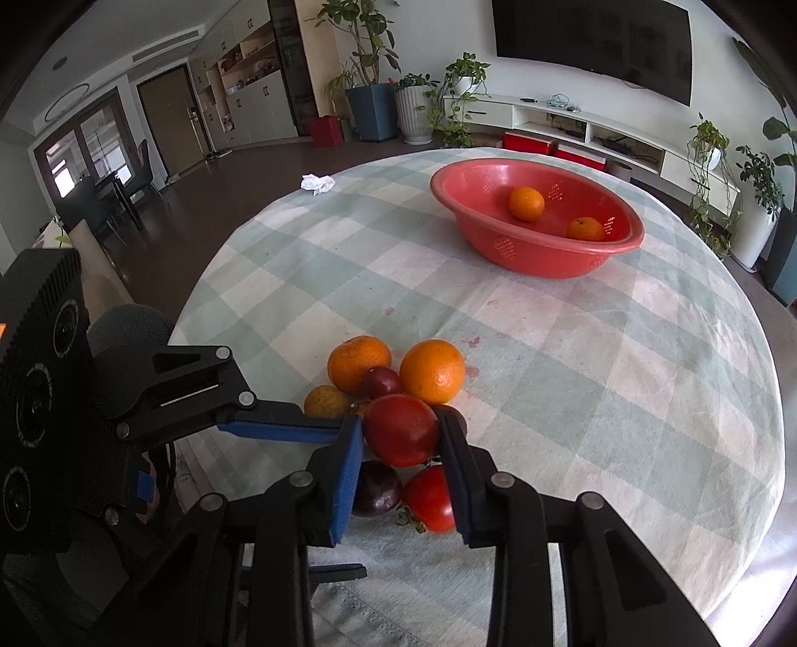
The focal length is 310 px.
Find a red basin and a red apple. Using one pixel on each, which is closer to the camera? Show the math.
Red basin: at (536, 249), depth ≈ 18.6 cm
Red apple: at (401, 429), depth ≈ 11.0 cm
Compare the depths: 11.0 < 18.6
Answer: red apple
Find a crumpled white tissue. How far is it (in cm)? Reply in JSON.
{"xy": [317, 183], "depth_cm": 37.6}
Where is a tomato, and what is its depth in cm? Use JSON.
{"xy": [431, 498], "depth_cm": 11.8}
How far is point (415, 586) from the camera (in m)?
0.110
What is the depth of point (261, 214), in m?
0.368
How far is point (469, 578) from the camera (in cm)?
10.9
